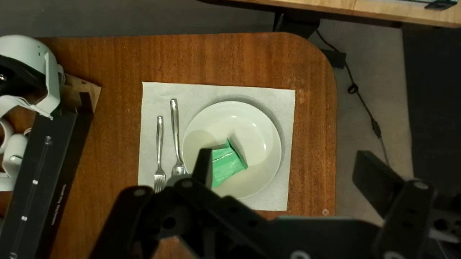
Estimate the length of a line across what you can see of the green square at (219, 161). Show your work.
Physical size ≈ 7.0 cm
Edges: (212, 151), (230, 176)
Apparent size = √((230 - 212)² + (176 - 151)²) = 31 px
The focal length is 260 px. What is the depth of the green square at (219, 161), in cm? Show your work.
Distance from the camera = focal length × physical size / apparent size = 260 × 7.0 / 31 = 58.7 cm
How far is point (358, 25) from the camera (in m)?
1.294
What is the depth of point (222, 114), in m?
0.589
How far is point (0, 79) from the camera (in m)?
0.529
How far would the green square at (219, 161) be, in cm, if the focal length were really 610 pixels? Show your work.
Distance from the camera = focal length × physical size / apparent size = 610 × 7.0 / 31 = 137.7 cm
